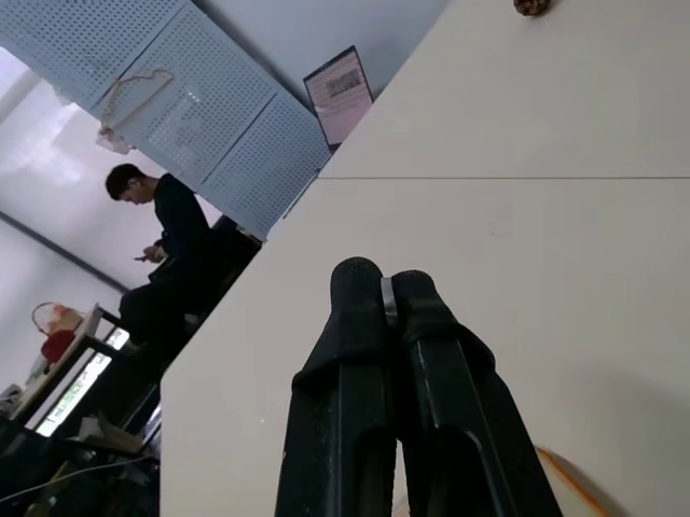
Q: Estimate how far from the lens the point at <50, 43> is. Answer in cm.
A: around 122.7 cm
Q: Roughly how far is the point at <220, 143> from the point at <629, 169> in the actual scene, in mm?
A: around 1401 mm
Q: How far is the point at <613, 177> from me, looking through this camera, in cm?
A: around 23.9 cm
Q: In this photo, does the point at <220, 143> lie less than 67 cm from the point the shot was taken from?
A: no
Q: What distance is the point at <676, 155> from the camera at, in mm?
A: around 218 mm
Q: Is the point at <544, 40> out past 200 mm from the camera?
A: yes
